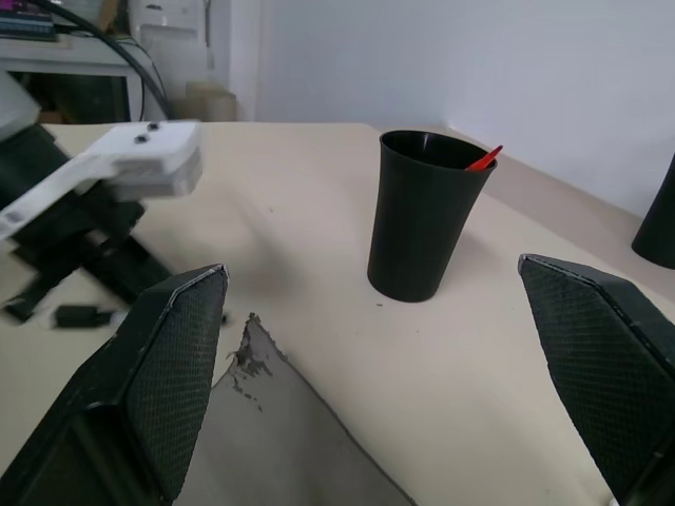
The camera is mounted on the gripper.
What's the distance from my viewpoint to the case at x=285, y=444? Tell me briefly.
20.9 centimetres, roughly.
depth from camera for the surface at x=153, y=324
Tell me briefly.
Estimated at 6.6 centimetres.
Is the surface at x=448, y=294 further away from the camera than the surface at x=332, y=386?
yes
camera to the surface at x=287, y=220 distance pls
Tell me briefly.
Maybe 41.0 centimetres.
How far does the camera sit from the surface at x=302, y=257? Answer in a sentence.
That's 36.0 centimetres.
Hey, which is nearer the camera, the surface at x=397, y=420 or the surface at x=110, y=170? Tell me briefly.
the surface at x=110, y=170
